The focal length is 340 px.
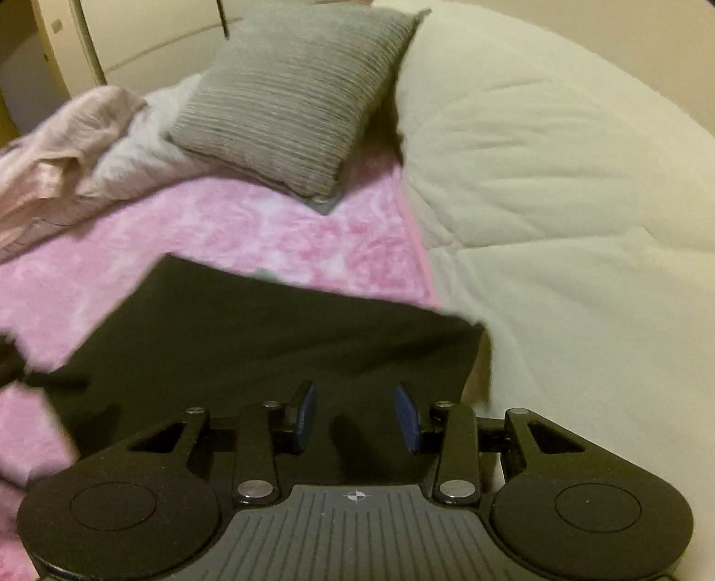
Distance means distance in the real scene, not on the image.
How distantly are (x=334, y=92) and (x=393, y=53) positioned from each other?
0.138 metres

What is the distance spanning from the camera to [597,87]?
0.214m

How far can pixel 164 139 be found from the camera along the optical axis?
625mm

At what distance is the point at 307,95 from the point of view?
0.511 m

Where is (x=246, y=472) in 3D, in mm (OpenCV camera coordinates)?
(-22, 37, 60)

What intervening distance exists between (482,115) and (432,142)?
107 mm

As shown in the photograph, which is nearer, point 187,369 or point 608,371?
point 608,371

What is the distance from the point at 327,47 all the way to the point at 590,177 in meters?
0.505

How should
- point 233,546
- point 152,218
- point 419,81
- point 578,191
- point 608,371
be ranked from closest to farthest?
1. point 233,546
2. point 608,371
3. point 578,191
4. point 419,81
5. point 152,218

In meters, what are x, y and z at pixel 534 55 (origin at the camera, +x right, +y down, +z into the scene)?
(0.199, -0.265, 0.280)

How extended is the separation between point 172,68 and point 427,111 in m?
1.884

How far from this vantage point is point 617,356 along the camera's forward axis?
162mm

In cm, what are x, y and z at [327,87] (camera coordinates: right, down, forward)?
(-4.8, -34.1, 50.4)

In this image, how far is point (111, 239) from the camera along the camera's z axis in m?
0.598

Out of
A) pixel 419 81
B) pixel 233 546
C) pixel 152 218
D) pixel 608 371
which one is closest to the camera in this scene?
pixel 233 546

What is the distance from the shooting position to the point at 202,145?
0.600 m

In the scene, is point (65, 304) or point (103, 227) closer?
point (65, 304)

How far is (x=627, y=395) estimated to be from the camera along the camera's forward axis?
14.8 cm

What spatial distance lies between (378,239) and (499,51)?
312mm

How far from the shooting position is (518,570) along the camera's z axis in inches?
1.32

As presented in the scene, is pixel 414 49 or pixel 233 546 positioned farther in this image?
pixel 414 49

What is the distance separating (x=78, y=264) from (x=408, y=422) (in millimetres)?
787

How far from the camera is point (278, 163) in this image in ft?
1.835
